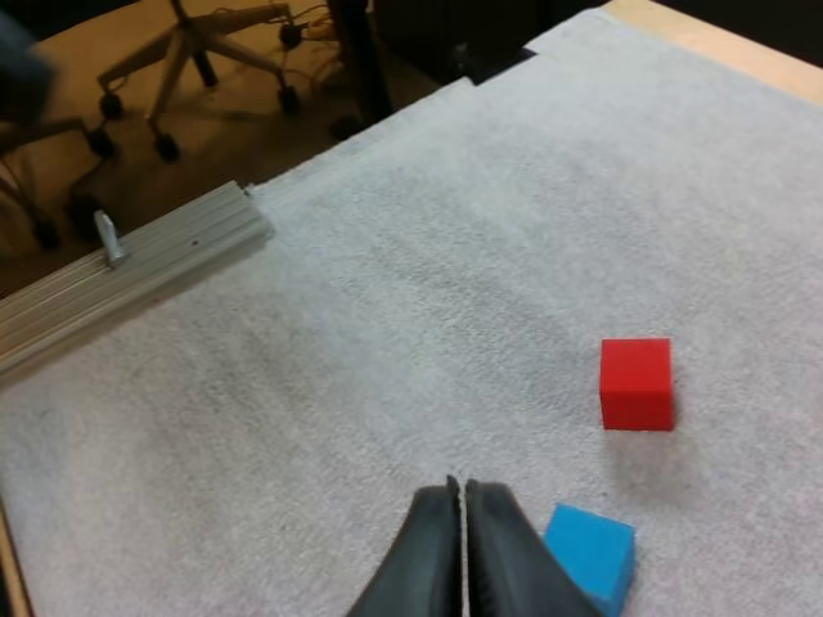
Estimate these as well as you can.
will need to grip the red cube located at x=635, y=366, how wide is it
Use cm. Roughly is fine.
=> 4 cm wide.
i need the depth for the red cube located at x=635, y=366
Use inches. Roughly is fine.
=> Roughly 17 in.
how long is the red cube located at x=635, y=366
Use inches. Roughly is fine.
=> Probably 2 in.
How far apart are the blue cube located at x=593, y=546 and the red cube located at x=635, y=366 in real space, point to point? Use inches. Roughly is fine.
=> It's about 4 in.
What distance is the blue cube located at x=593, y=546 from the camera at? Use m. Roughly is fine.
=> Maybe 0.37 m.
